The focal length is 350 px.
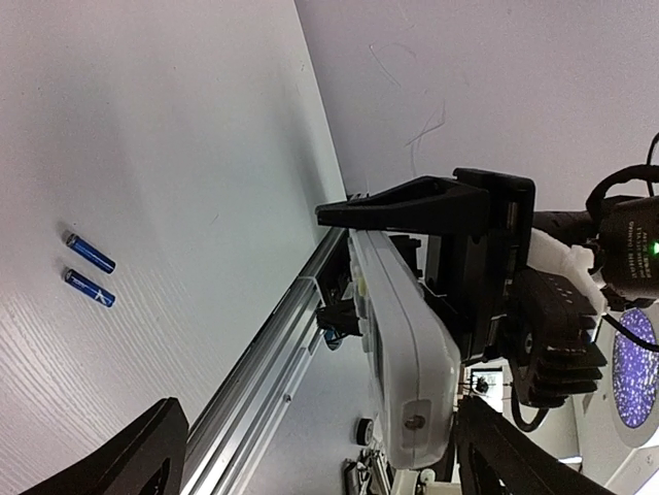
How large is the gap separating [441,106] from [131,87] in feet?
1.763

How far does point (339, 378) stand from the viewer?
61.5 centimetres

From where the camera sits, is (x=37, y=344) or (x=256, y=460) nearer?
(x=37, y=344)

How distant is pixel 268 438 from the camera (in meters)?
0.389

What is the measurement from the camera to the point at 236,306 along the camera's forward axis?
14.97 inches

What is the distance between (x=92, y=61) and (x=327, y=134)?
1.575 feet

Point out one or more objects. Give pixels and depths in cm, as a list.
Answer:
- rail (263, 356): 40.7 cm
- remote control (407, 341): 8.7 cm
- table (89, 270): 22.1 cm

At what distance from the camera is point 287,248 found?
1.614 ft

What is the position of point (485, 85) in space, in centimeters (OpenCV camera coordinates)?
(30.4, -28.6, 55.5)

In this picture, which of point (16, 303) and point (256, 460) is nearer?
point (16, 303)

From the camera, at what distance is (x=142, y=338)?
26.1 cm

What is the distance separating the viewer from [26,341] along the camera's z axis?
16.8 cm

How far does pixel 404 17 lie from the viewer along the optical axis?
1.768 ft

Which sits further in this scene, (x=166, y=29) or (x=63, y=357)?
(x=166, y=29)

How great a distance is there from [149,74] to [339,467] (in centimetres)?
70.1

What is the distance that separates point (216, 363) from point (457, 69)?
1.998 ft

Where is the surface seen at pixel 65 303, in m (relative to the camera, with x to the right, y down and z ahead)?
(-0.179, 0.044, 0.200)

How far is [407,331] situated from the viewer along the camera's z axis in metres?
0.090
